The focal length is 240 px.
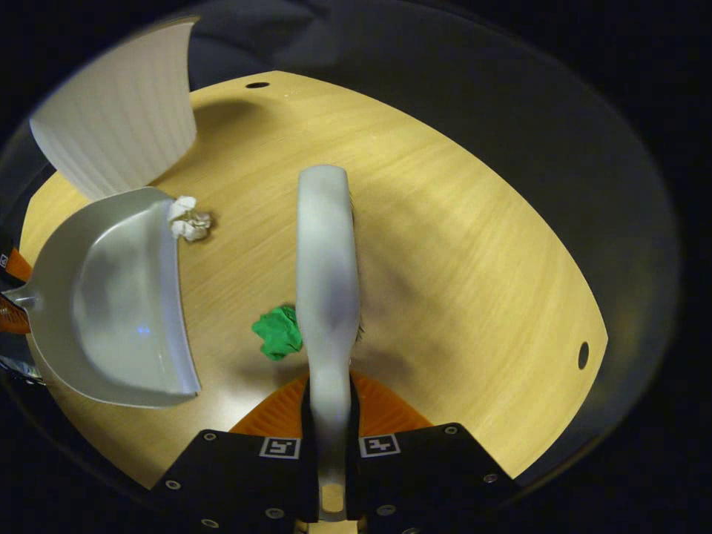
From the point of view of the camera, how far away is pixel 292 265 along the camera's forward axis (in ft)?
0.586

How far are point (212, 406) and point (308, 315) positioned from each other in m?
0.120

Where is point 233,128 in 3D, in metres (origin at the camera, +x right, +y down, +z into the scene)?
(-0.152, -0.213, 0.234)

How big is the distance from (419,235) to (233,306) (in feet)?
0.572

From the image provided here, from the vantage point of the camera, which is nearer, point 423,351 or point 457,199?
point 423,351

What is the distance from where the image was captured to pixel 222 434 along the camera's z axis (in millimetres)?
59

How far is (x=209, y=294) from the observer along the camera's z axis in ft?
0.507

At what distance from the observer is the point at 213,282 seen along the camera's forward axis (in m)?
0.159

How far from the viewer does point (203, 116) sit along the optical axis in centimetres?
24.0

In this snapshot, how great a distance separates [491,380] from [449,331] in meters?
0.080

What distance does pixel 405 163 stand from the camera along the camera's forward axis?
25.7 centimetres

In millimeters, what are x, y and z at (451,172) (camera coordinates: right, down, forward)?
(129, -139, 271)

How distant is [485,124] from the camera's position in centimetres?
24.1

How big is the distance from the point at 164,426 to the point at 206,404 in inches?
2.24

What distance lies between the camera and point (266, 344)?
0.490ft

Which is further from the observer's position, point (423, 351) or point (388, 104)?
point (388, 104)

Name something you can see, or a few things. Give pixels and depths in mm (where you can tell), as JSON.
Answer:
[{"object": "green wad", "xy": [277, 332], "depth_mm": 153}, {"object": "broom", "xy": [327, 259]}]
